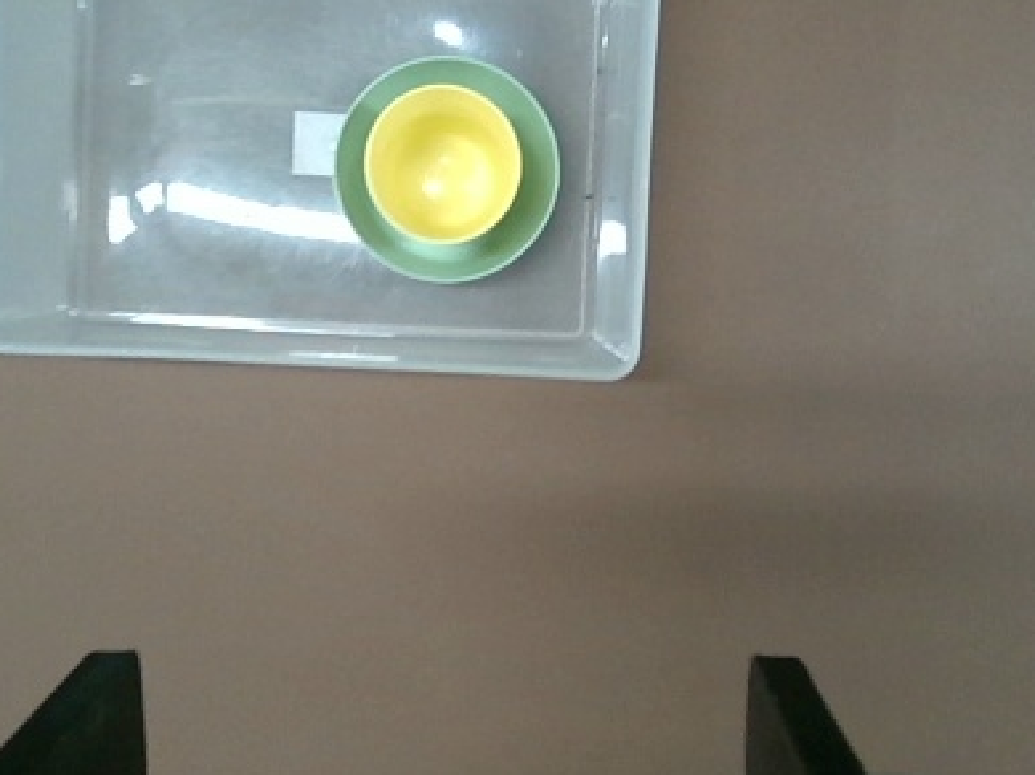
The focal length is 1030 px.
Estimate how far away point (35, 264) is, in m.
0.54
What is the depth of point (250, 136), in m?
0.58
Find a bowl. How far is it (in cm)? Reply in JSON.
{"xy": [532, 224], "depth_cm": 55.4}
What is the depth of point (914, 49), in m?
0.59
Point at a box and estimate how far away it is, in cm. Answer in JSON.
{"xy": [25, 110], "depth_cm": 51.7}
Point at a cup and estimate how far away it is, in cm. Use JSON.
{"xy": [444, 168], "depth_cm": 54.5}
